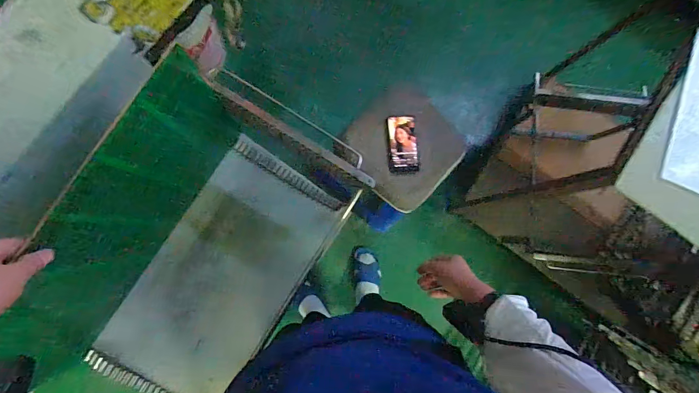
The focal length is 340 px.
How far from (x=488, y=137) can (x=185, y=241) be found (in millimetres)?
1172

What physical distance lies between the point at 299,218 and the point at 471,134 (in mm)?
926

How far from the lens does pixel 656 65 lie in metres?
0.847

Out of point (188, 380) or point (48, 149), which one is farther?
point (188, 380)

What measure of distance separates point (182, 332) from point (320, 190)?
1.558 feet

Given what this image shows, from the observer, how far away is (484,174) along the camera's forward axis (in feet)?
4.372

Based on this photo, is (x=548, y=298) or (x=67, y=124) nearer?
(x=67, y=124)

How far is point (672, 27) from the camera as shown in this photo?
0.827 metres

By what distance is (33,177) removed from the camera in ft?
1.663

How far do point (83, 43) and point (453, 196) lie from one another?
1.269 metres

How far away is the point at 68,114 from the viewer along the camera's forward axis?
0.500m

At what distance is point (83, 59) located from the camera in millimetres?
462

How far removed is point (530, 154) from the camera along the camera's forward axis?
122.4cm

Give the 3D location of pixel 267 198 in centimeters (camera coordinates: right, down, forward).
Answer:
(-20.9, 0.5, 86.9)

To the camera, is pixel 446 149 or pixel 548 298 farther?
pixel 548 298

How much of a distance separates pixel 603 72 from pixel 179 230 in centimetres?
126.9

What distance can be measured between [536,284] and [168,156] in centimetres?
116.3

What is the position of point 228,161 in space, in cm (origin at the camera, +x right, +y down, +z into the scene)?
(-29.6, -8.6, 83.8)

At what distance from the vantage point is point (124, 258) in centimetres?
78.1

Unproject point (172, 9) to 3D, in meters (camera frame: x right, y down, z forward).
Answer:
(-0.280, -0.297, 0.540)

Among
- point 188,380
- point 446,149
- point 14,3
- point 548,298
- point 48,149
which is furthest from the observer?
point 548,298

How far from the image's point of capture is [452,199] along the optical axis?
142.6 centimetres

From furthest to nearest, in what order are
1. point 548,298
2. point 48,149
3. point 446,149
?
point 548,298 > point 446,149 > point 48,149
